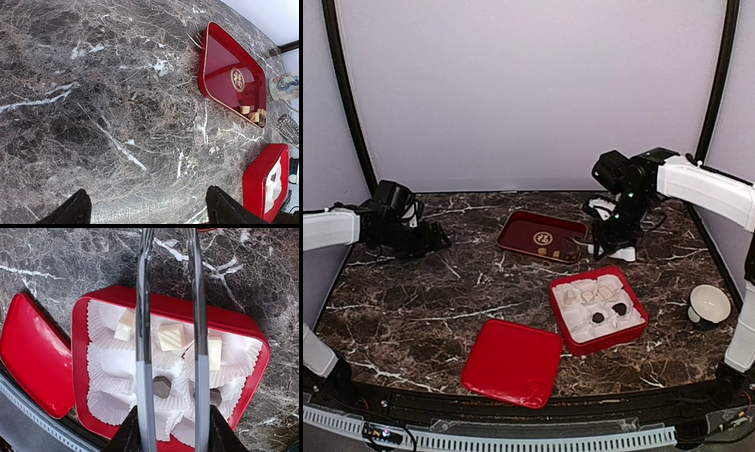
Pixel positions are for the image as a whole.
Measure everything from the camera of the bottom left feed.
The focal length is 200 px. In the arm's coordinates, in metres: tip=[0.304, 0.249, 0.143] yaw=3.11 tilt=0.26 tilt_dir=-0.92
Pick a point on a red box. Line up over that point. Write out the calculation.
Red box: pixel (79, 347)
Spot straight below the gripper: (193, 335)
Error right in the picture ≈ -0.118 m
Error up in the picture ≈ -0.010 m
Picture right, in the arm's axes = (cos(yaw), sin(yaw)) = (cos(3.11), sin(3.11)) = (-1.000, 0.032)
Picture up, in the arm's axes = (-sin(yaw), cos(yaw)) = (-0.032, -1.000)
Move = error right * picture right + error up * picture up = -0.118 * (-1.000, 0.032) + (-0.010) * (-0.032, -1.000) = (0.118, 0.006) m
Target = tip + move = (0.304, 0.249) + (0.118, 0.006) = (0.422, 0.255) m
Length of the move = sqrt(0.118^2 + 0.006^2) = 0.118 m
Lined up already (within 0.02 m)? 0.118 >= 0.02, so no
